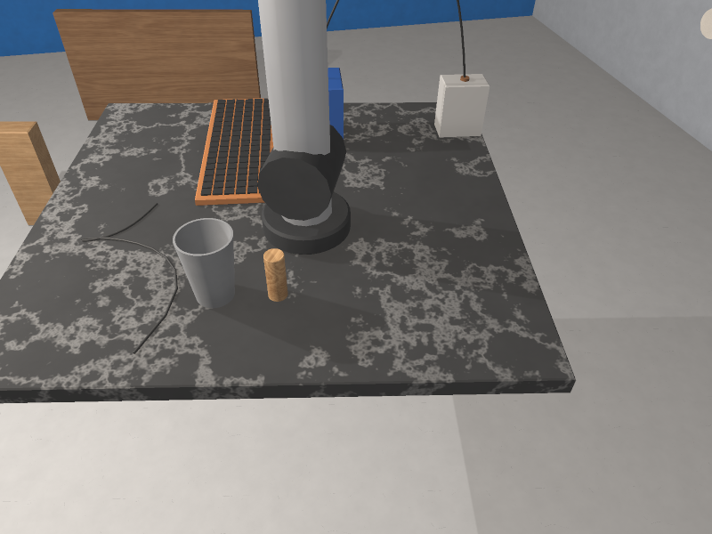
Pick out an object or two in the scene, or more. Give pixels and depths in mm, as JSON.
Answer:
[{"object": "keyboard", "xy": [235, 152], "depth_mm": 1047}, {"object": "cylinder", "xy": [275, 274], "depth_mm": 759}, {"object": "cup", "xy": [208, 267], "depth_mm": 723}]

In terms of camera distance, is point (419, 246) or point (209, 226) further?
point (419, 246)

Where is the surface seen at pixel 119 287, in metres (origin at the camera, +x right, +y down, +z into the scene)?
(-0.332, 0.029, 0.810)

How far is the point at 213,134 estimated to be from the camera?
3.586 ft

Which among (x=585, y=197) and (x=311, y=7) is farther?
(x=585, y=197)

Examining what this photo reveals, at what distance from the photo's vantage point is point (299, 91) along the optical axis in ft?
2.360

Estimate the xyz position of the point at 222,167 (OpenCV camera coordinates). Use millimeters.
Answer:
(-235, -174, 1010)

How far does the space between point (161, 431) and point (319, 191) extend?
110.5 centimetres

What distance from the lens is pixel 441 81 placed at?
1.083 meters

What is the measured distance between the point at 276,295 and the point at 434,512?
93.3 centimetres

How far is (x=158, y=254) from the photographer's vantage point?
862 millimetres

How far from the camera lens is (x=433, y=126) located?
116.2 cm

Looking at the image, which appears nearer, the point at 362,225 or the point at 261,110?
the point at 362,225

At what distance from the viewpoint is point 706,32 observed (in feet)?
1.976

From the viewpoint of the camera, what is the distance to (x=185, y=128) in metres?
1.143

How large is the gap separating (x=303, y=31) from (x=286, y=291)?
333mm

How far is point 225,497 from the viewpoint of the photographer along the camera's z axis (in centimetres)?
147.0

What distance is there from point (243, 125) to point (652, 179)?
2126mm
